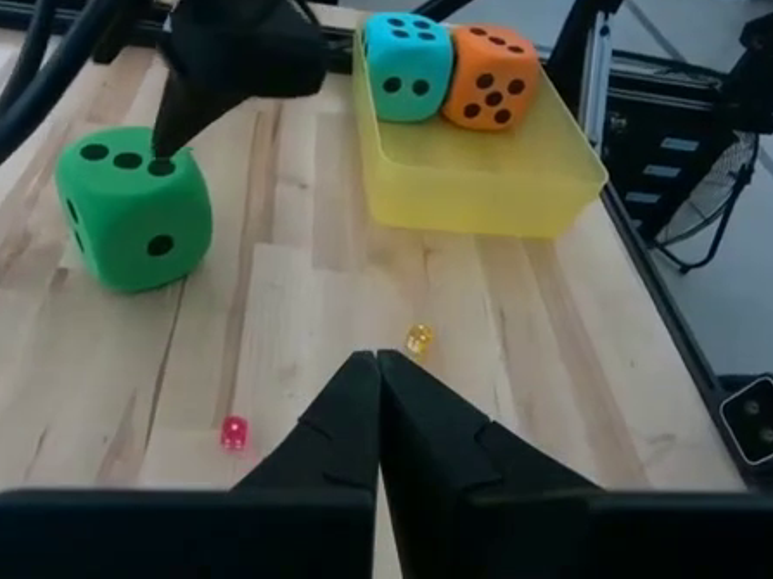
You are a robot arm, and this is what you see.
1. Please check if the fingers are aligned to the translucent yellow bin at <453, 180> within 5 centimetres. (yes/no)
no
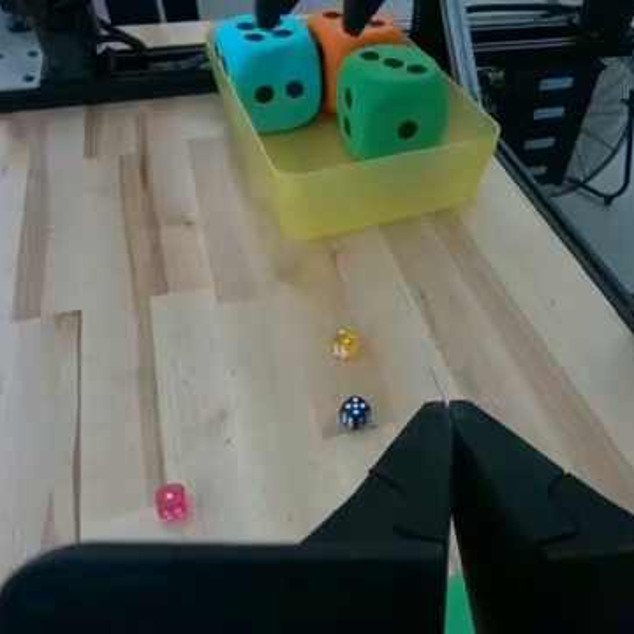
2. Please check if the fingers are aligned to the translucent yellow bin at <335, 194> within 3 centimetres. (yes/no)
no
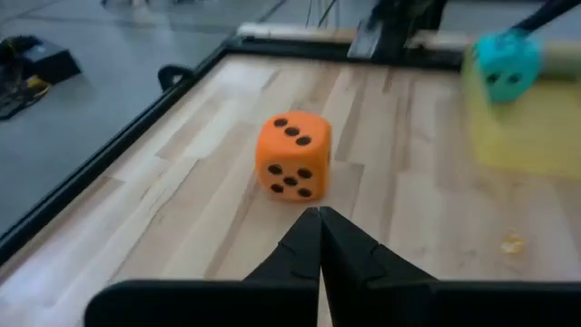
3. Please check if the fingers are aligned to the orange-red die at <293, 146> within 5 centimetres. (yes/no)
yes
